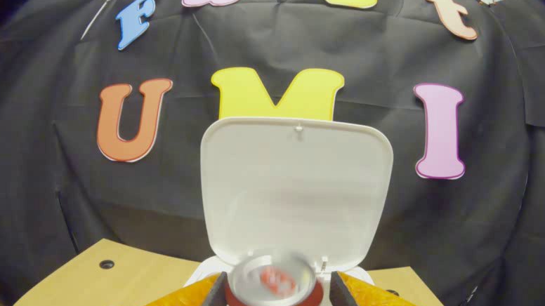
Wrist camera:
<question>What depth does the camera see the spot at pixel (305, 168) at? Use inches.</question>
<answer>8.7 inches</answer>
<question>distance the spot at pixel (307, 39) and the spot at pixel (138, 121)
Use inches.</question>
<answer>22.7 inches</answer>
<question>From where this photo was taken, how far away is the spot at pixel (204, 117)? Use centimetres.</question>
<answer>59.5 centimetres</answer>
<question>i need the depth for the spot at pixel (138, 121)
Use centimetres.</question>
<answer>61.5 centimetres</answer>
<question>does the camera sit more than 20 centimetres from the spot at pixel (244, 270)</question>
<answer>No</answer>
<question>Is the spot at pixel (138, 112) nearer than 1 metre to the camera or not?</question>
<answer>Yes</answer>
